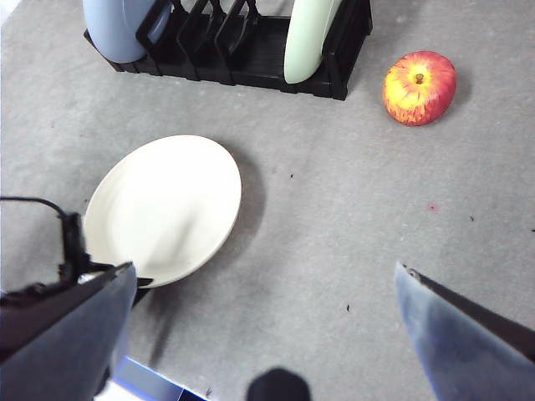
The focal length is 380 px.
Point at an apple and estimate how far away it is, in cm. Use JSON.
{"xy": [420, 88], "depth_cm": 37.3}
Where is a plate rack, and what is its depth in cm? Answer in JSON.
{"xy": [258, 63], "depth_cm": 52.7}
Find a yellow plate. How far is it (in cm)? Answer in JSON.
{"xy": [162, 205], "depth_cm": 48.7}
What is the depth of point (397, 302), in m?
0.36
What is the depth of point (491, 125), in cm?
39.8
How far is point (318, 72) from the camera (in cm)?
45.7
